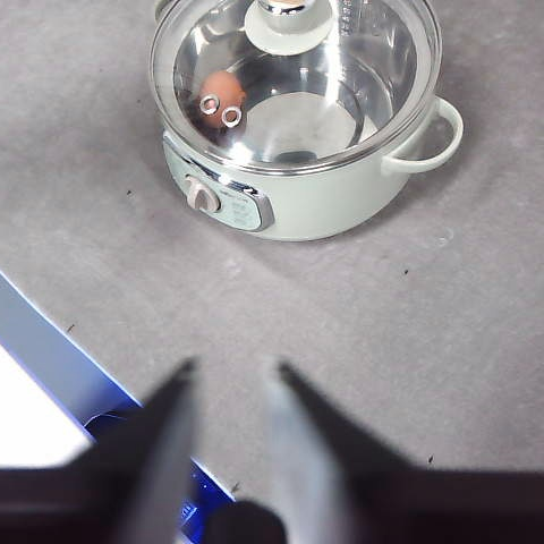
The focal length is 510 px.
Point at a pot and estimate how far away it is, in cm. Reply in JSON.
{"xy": [306, 193], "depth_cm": 40.4}
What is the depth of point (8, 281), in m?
0.531
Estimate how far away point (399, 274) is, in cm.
48.2
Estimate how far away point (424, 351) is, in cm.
45.2
